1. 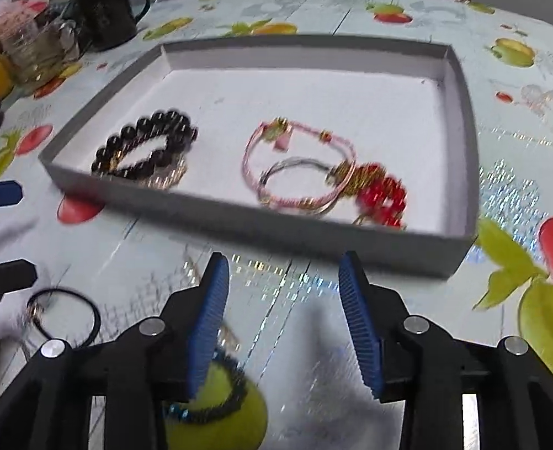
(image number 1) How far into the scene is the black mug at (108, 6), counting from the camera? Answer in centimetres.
38.8 centimetres.
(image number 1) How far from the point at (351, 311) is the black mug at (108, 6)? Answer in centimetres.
52.9 centimetres.
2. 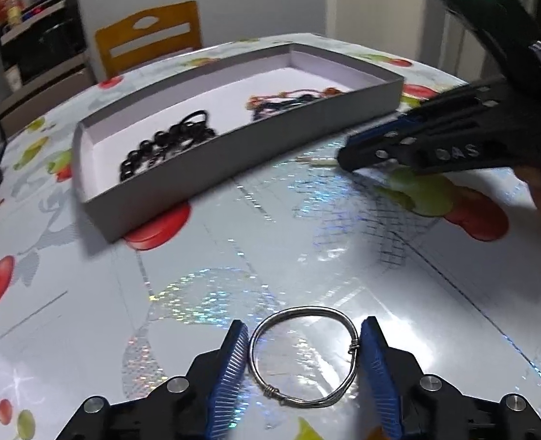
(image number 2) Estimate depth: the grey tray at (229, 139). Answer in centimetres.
18.9 centimetres.
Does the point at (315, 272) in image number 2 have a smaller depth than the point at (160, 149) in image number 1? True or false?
True.
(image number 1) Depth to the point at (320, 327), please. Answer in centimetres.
15.4 centimetres.
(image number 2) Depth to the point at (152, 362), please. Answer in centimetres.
12.0 centimetres.
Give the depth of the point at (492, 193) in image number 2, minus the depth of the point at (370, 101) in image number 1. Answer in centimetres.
-6.9 centimetres.
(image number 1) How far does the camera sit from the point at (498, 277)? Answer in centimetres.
15.0 centimetres.
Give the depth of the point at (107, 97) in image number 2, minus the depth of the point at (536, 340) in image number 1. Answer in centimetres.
32.2 centimetres.
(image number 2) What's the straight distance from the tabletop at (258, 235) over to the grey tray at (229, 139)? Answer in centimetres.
6.8 centimetres.
